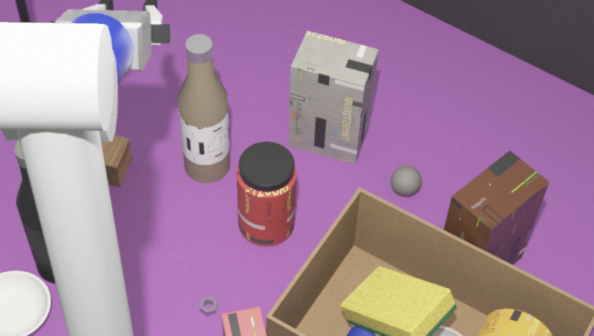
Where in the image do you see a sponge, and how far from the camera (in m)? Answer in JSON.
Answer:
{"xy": [398, 304], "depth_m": 1.188}

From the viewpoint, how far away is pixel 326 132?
4.570ft

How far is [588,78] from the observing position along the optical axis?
149.3 cm

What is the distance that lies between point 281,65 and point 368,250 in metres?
0.33

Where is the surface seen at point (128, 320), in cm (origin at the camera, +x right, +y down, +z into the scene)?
(-14.6, 13.2, 94.0)

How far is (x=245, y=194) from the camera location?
4.164ft

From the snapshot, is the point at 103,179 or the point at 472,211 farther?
the point at 472,211

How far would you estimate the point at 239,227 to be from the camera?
134.7cm

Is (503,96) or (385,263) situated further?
(503,96)

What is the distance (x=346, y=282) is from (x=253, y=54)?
39.1 centimetres

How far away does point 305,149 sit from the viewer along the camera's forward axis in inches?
56.52

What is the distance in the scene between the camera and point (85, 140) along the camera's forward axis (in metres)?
0.74

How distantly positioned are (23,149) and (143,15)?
27.2 cm

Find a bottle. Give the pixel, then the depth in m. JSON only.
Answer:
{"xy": [204, 115], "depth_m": 1.292}

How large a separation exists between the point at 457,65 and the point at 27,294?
0.67 metres

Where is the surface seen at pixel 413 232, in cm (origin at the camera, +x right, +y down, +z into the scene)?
(13.5, 7.4, 125.5)

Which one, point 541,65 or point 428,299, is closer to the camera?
point 428,299

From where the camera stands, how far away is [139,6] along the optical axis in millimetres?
1587

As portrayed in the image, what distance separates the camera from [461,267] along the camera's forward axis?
4.113 ft
